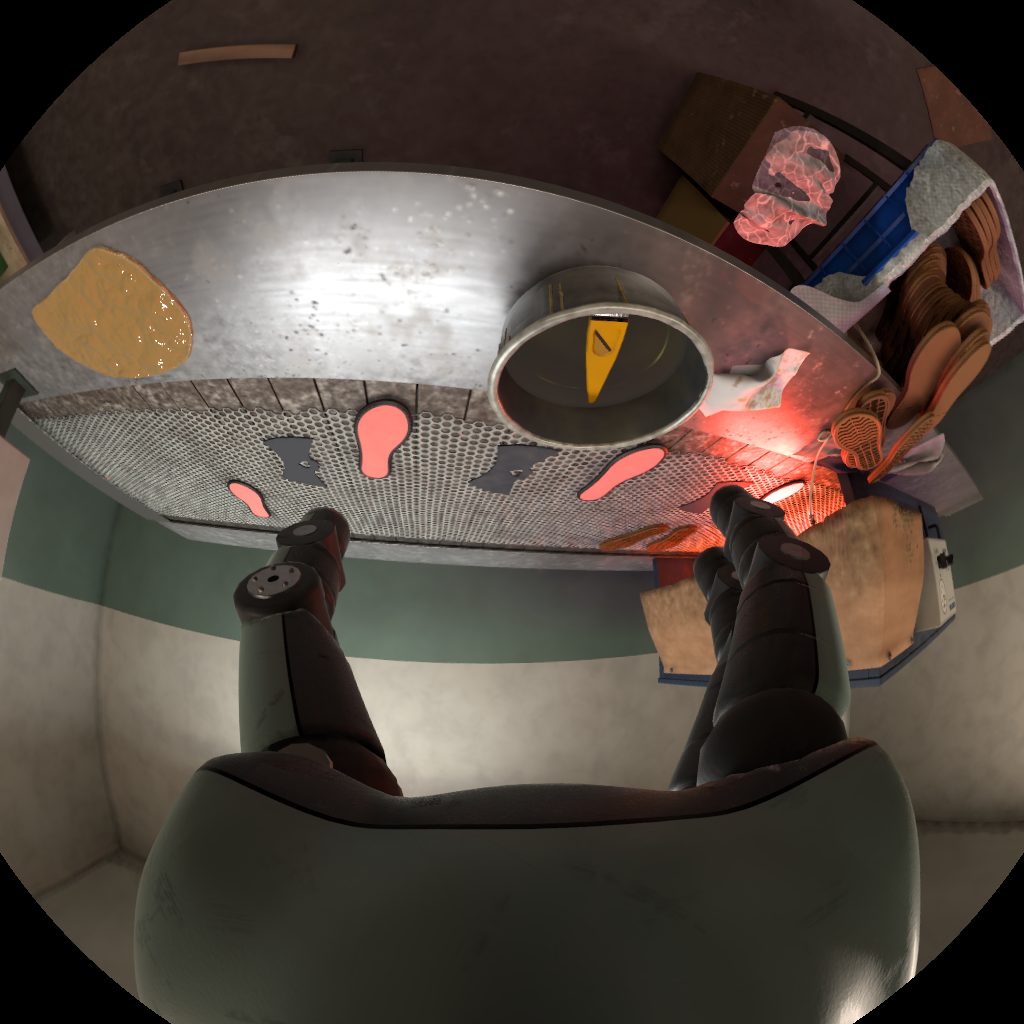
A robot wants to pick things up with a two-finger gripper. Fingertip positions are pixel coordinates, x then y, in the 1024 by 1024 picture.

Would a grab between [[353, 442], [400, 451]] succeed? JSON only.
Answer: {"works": true}

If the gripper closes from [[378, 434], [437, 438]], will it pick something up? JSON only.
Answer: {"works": false, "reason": "finger_hits_object"}

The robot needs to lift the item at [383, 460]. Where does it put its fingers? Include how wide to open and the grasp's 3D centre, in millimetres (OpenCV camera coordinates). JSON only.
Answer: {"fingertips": [[350, 436], [403, 447]], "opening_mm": 85, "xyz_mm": [-207, -107, 536]}

